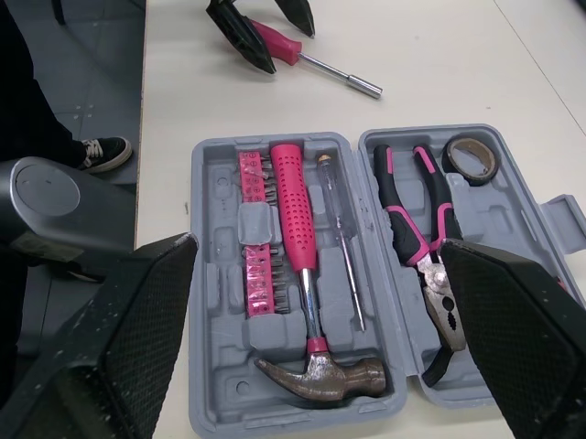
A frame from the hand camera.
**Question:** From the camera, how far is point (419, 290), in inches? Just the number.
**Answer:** 9.0

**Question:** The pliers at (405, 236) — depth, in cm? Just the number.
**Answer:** 24.5

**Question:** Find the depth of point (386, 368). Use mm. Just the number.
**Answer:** 206

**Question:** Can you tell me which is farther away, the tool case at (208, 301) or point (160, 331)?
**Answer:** tool case at (208, 301)

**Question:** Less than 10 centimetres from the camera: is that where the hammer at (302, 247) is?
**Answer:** nope

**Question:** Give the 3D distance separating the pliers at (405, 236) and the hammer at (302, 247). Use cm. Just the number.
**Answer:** 7.1

